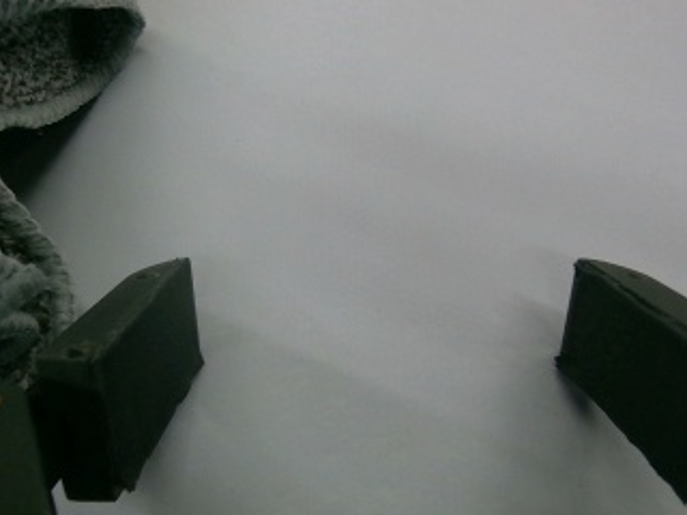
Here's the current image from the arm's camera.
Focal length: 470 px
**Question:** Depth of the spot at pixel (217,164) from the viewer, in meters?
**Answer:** around 0.141 meters

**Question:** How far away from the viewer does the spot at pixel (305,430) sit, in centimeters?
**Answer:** around 11.1 centimeters

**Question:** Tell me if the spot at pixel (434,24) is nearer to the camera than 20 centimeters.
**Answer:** yes

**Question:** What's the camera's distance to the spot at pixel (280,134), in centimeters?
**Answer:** around 14.5 centimeters

